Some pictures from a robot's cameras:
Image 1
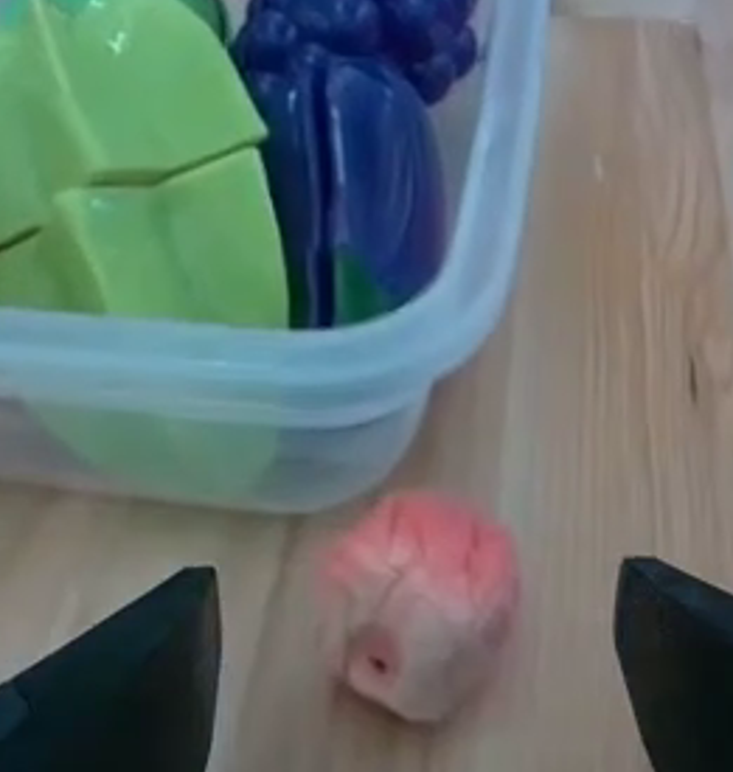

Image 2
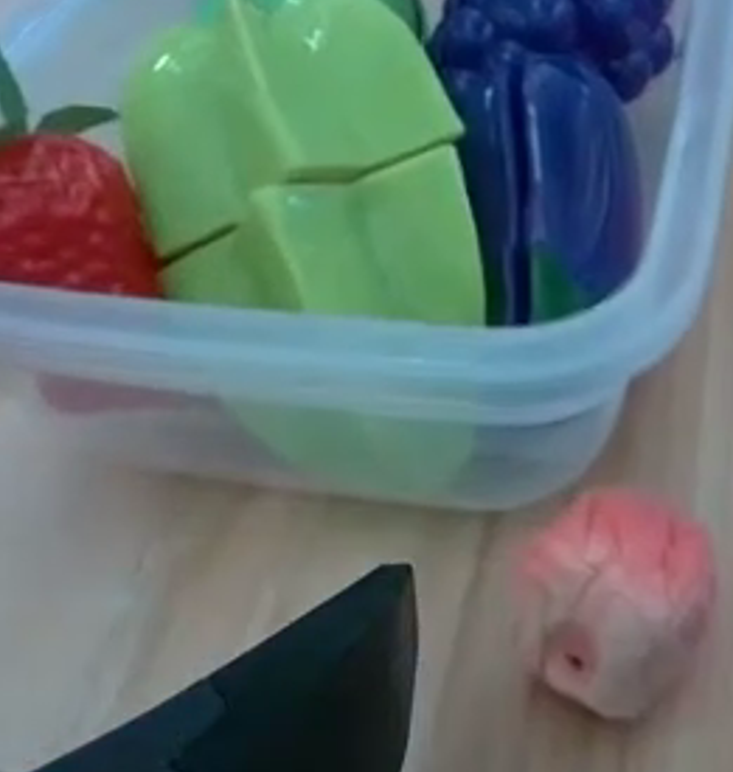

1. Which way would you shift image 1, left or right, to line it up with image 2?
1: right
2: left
1: right
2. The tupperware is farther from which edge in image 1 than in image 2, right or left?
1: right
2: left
1: right
